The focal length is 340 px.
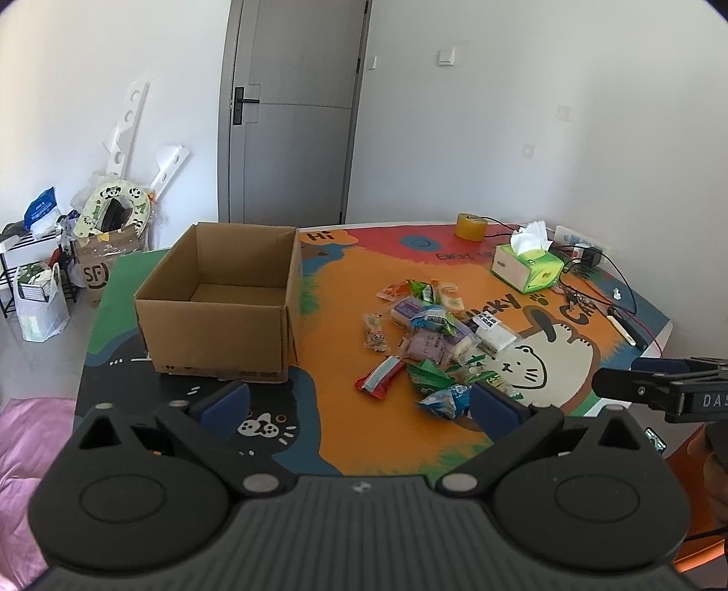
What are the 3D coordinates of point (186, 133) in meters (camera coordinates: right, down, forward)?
(-0.970, -0.950, 1.527)

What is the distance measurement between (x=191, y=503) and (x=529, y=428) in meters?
0.082

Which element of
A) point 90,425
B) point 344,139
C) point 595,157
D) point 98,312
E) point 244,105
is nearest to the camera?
point 90,425

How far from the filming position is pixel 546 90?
835mm

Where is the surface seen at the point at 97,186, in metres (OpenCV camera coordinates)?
(-1.259, -0.563, 1.177)

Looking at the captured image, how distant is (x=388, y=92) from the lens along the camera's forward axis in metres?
1.604

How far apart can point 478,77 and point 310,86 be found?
1094 millimetres

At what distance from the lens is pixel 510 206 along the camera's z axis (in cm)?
111.6

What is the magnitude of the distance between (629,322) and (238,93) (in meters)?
2.033

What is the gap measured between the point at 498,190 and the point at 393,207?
736 millimetres

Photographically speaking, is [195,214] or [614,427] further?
[195,214]

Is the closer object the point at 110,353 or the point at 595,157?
the point at 110,353

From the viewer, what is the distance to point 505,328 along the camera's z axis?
1.449 ft

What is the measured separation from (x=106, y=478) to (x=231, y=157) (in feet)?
6.721

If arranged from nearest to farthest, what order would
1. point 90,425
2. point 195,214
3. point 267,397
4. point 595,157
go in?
1. point 90,425
2. point 267,397
3. point 595,157
4. point 195,214

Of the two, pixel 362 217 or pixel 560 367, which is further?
pixel 362 217

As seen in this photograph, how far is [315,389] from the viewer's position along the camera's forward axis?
1.123 ft

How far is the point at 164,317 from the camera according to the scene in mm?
274

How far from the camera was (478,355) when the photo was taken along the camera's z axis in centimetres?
41.9

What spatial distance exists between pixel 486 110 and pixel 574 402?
1163 mm

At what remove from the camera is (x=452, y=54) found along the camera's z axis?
113.8 centimetres

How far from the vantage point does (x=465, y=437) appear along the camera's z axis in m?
0.308

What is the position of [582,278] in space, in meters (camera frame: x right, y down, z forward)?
(0.544, -0.062, 0.705)
